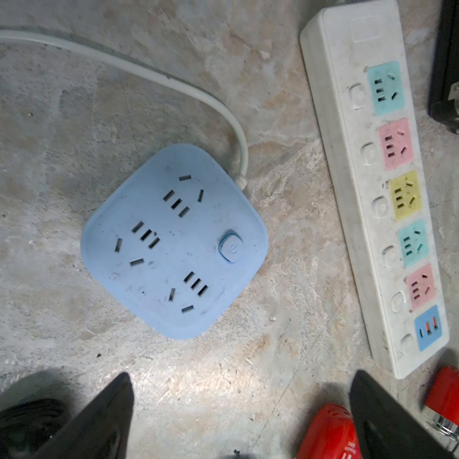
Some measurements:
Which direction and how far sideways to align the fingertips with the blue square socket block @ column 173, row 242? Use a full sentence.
Measured sideways from the fingers, the position of the blue square socket block @ column 173, row 242 is 4.2 centimetres to the left.
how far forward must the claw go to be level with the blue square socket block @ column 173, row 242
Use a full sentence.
Moving straight along its axis, the tool tip reaches the level of the blue square socket block @ column 173, row 242 after 7.6 centimetres.
